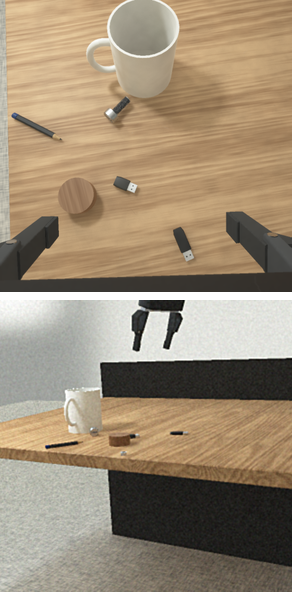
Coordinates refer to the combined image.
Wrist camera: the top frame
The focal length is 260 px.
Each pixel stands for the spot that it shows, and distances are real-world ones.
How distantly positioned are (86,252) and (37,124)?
20.5cm

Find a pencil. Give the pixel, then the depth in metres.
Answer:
(35,126), 0.397 metres

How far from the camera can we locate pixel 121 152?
0.39m

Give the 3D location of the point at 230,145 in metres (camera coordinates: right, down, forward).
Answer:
(0.131, -0.001, 0.397)

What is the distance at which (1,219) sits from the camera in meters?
0.96

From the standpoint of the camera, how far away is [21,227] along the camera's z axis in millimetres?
366

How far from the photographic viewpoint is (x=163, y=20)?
35.8cm

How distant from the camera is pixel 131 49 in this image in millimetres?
428

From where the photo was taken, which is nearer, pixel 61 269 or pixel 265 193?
pixel 61 269

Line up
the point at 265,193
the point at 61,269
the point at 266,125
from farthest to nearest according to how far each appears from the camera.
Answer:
the point at 266,125, the point at 265,193, the point at 61,269

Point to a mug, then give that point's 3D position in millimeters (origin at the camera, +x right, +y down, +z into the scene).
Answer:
(140, 38), at (-9, -172, 410)

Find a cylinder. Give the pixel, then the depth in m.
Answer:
(77,195), 0.354 m

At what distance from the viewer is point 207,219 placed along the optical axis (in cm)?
36.8

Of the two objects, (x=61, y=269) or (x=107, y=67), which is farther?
(x=107, y=67)

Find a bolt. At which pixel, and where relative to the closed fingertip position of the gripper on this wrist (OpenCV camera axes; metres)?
(116, 110), offset (-0.043, -0.106, 0.229)

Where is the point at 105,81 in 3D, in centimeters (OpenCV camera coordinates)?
(-6.6, -10.7, 42.6)

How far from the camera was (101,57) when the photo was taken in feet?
1.44

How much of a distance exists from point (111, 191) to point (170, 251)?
11.9cm

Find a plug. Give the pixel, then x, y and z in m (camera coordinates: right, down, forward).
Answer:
(124,185), at (-0.031, 0.056, 0.371)

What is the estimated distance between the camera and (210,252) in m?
0.36

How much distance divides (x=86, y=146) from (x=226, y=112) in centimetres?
22.7

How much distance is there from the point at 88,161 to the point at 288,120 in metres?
0.32
